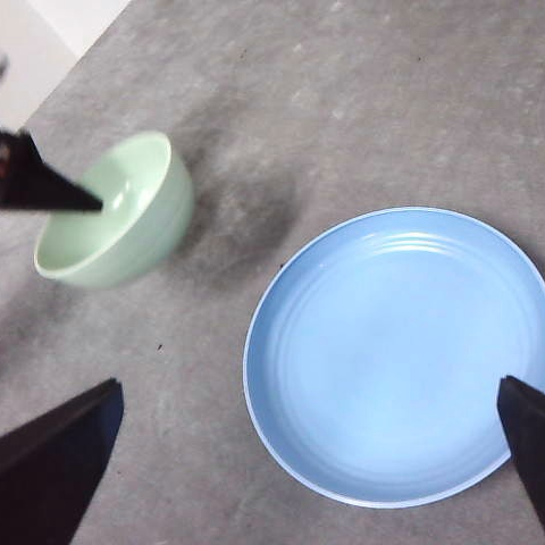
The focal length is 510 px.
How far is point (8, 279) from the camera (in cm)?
55.8
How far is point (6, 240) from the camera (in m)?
0.602
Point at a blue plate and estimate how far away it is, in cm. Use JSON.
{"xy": [387, 332], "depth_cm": 34.5}
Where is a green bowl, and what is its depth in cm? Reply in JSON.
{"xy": [127, 229], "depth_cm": 32.3}
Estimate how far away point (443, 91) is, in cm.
44.5
